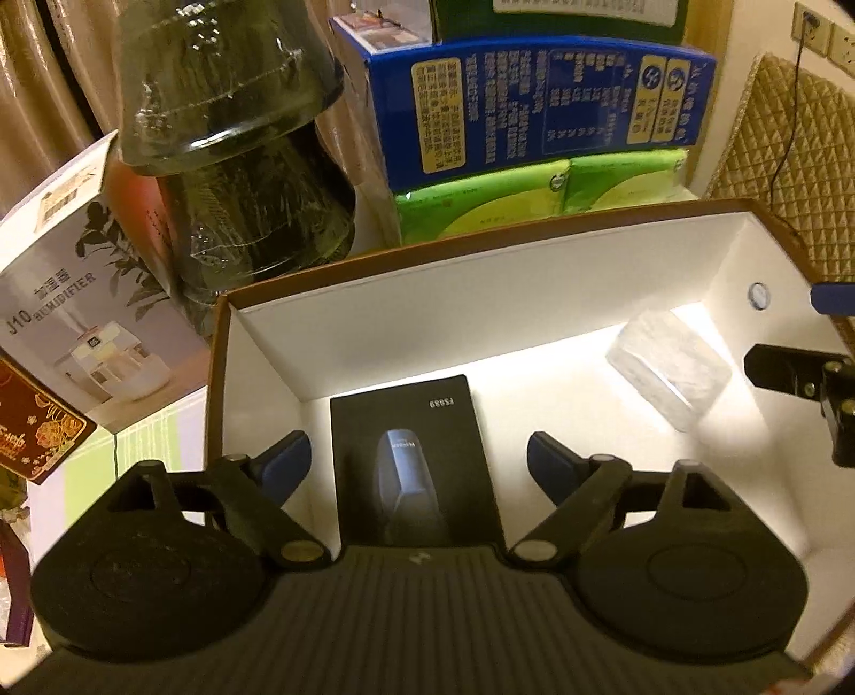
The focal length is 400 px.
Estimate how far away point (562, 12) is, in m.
0.164
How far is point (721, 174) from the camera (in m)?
0.606
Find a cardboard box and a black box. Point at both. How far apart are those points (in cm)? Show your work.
Cardboard box: pixel (87, 317), depth: about 18.5 cm
Black box: pixel (414, 484), depth: about 18.9 cm
Offset in the image plane: about 22.3 cm
Depth offset = 18.9 - 18.5 = 0.4 cm
Distance = sqrt(offset in the image plane^2 + depth offset^2) = sqrt(22.3^2 + 0.4^2) = 22.3 cm
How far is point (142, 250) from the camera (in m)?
0.187
